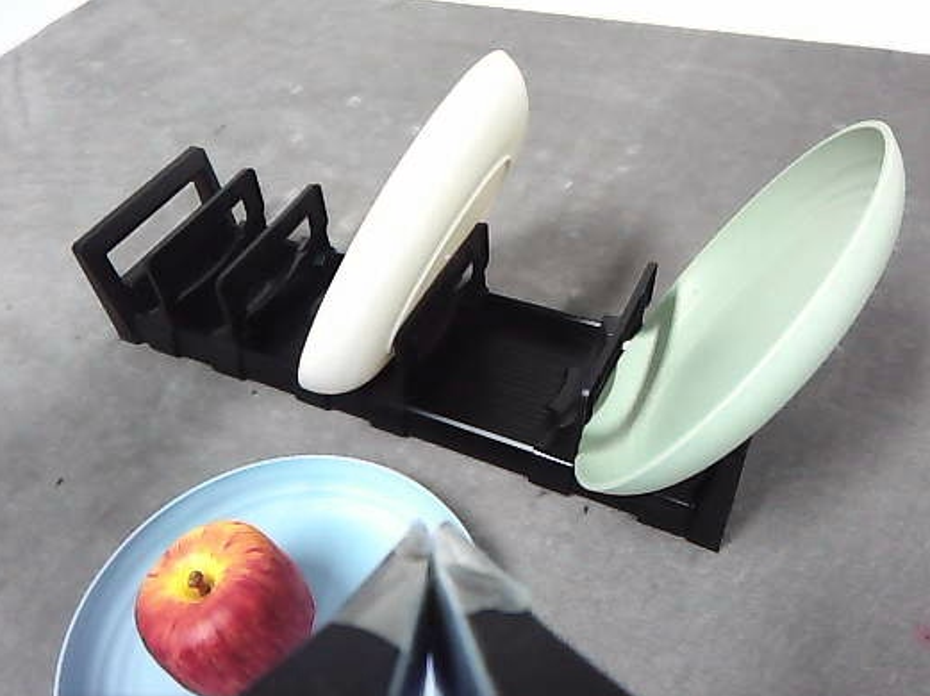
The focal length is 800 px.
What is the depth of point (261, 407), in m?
0.488
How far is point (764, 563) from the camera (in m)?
0.386
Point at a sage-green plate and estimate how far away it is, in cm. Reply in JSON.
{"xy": [772, 293], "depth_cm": 38.6}
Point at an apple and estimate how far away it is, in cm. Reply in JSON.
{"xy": [225, 605], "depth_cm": 32.3}
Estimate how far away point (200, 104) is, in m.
0.740
